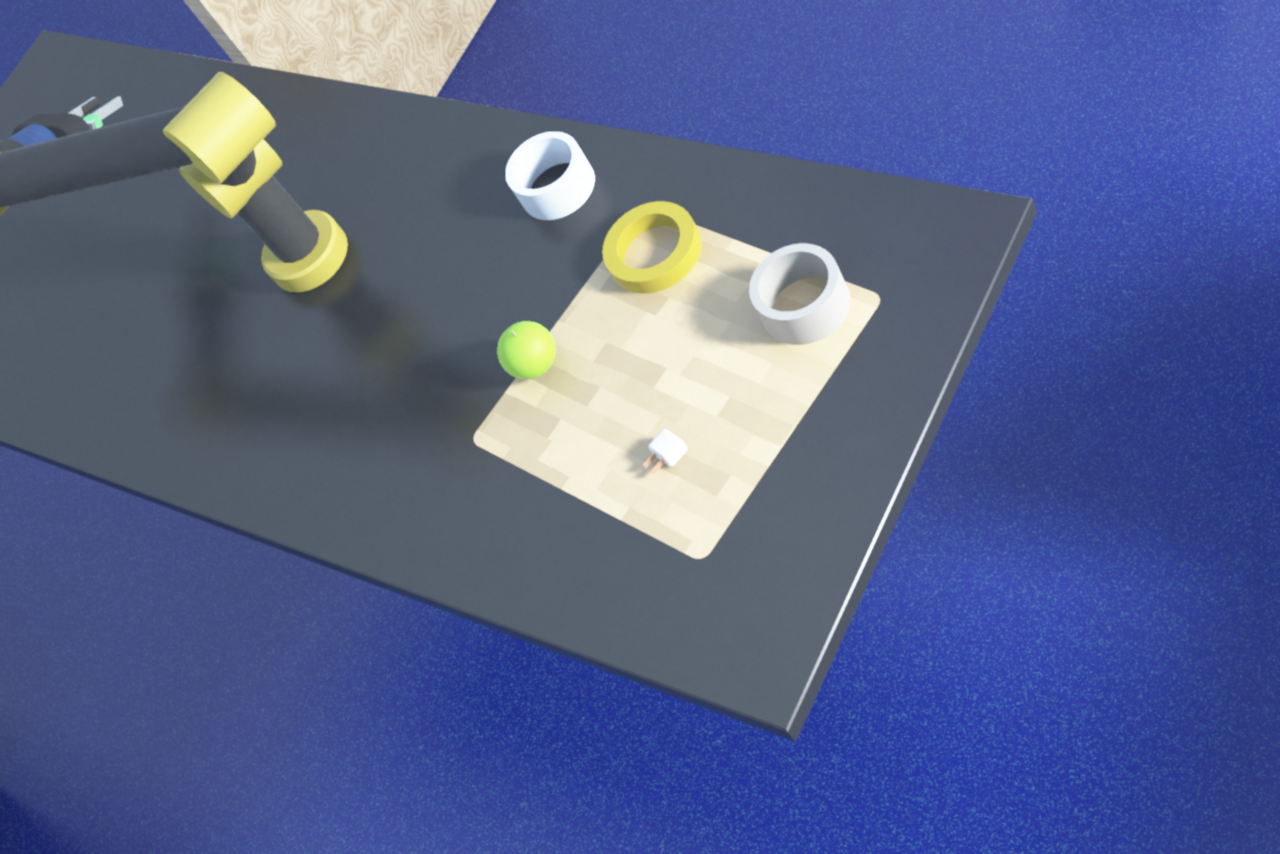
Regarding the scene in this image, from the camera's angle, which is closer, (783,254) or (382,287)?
(783,254)

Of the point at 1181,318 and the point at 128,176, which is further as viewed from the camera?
the point at 1181,318

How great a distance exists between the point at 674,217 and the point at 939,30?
4.241 ft

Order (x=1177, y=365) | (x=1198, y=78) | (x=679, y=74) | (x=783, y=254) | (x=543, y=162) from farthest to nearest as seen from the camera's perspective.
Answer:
(x=679, y=74)
(x=1198, y=78)
(x=1177, y=365)
(x=543, y=162)
(x=783, y=254)

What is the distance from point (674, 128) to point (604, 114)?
16.0 cm

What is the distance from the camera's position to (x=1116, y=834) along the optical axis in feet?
7.245

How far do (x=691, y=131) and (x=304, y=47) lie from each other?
2.343ft

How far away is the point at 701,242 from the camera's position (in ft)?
6.297

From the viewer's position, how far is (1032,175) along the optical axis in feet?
9.150

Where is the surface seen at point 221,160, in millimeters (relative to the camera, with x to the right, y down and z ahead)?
(-440, -280, 1798)

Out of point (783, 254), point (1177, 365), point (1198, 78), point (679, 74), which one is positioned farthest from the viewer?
point (679, 74)

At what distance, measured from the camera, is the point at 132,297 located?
7.292ft

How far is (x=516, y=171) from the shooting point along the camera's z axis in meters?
2.028

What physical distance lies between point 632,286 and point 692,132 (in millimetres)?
1270

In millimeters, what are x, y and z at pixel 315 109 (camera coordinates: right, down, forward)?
(-433, -423, 2282)

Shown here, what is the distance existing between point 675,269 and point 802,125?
122.0cm

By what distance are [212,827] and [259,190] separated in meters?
1.189

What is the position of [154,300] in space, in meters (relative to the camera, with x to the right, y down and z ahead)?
(-0.625, -0.163, 2.204)

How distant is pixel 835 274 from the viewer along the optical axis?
1768mm

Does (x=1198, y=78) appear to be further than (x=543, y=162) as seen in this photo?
Yes

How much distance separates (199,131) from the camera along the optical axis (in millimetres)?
1784

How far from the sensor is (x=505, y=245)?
202.7 cm

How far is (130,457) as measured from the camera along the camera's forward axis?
2074 mm
